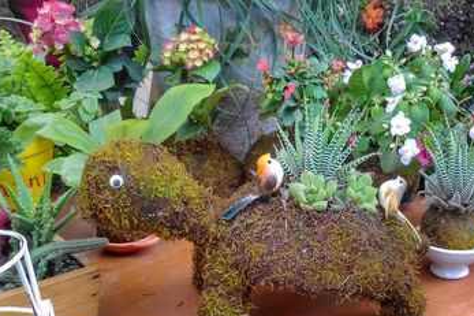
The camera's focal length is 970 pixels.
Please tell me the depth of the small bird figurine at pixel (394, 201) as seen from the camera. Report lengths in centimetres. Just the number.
111.0
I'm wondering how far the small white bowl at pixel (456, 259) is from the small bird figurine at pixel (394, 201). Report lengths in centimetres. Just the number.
16.6
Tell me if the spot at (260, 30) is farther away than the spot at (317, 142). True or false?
True
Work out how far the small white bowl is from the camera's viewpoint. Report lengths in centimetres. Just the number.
122.9
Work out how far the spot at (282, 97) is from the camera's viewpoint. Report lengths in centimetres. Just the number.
131.4
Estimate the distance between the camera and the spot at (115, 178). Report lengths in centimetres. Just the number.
101.8
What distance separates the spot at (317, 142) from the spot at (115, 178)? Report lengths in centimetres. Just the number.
24.2
